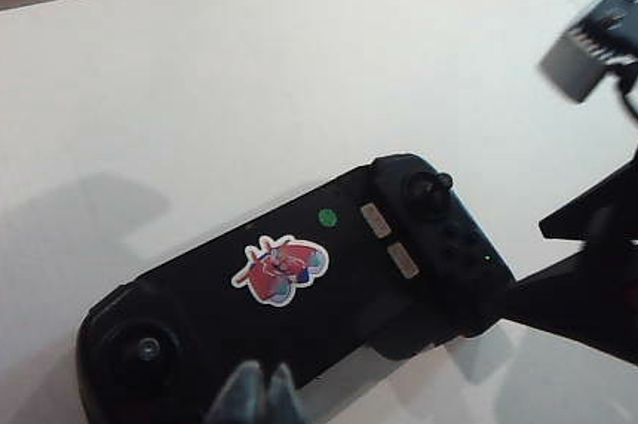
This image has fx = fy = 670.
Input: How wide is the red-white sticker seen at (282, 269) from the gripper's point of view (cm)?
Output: Maybe 3.7 cm.
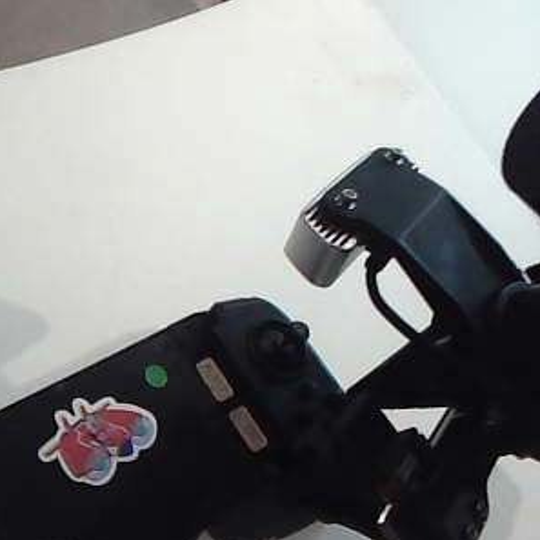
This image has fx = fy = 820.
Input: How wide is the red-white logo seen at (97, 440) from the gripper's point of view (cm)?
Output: Maybe 3.7 cm.
